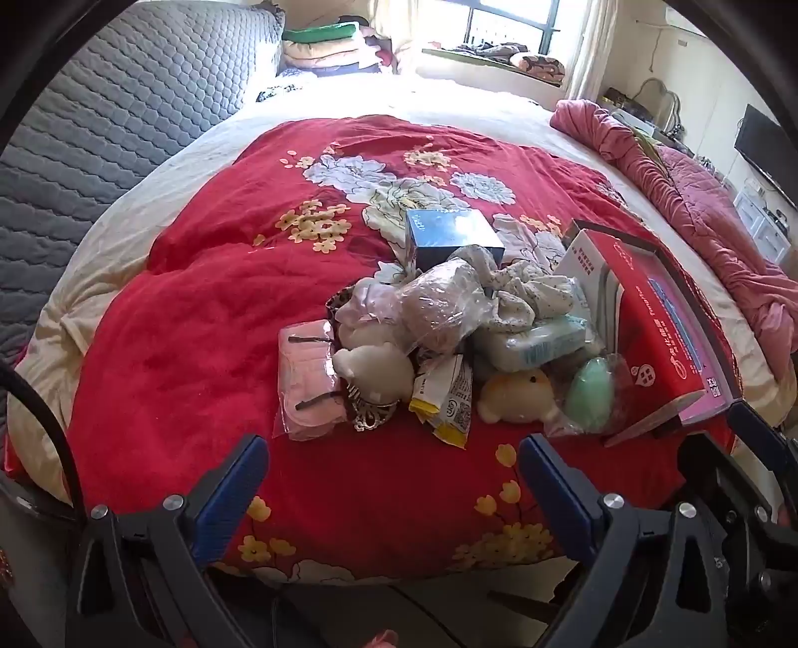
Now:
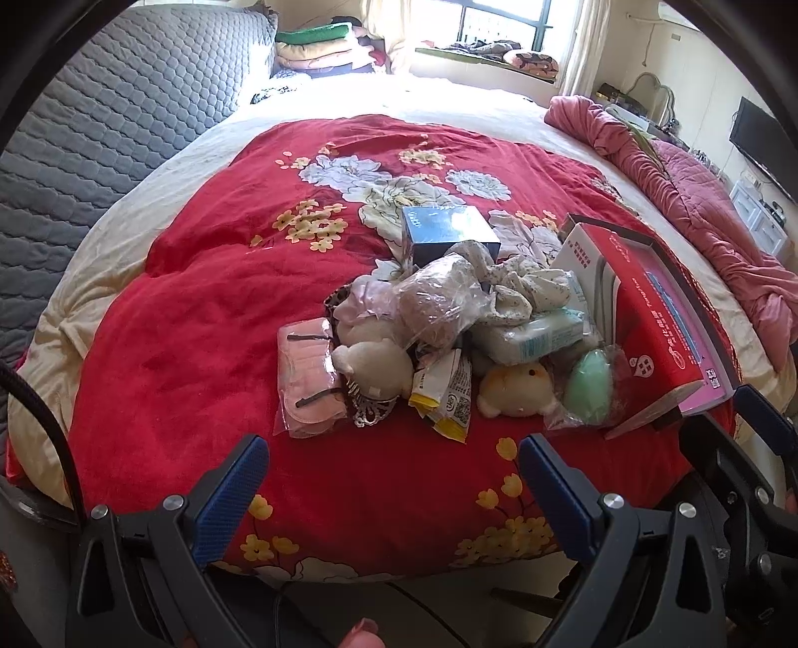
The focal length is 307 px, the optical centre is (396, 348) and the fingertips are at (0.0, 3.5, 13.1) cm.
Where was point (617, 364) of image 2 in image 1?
[618, 373]
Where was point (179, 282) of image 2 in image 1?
[181, 280]
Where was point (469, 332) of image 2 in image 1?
[470, 338]
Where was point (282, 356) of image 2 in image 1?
[283, 357]
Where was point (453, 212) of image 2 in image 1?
[457, 215]
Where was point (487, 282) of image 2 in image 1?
[490, 287]
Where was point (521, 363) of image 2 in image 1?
[523, 370]
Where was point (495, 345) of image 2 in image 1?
[496, 351]
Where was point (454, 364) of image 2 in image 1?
[455, 370]
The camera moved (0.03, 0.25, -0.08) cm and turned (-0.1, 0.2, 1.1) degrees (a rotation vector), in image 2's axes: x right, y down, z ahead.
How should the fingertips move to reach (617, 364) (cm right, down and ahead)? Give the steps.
Match in image 1: (618, 373)
Lens distortion: too large to triangulate
Depth by eye ~ 18.4 cm
Right of the camera ~ 16.4 cm
Down from the camera ~ 1.2 cm
From the fingertips = (right, down, depth) - fingertips = (16.4, 1.2, 18.4) - (0.0, 3.5, 13.1) = (16.4, -2.3, 5.3) cm
Would closing now pinch that exact spot? no
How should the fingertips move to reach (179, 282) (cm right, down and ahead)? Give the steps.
Match in image 1: (181, 280)
Lens distortion: too large to triangulate
Depth by eye ~ 24.7 cm
Right of the camera ~ -21.7 cm
Down from the camera ~ -6.7 cm
From the fingertips = (right, down, depth) - fingertips = (-21.7, -6.7, 24.7) - (0.0, 3.5, 13.1) = (-21.7, -10.2, 11.6) cm
Would closing now pinch that exact spot? no
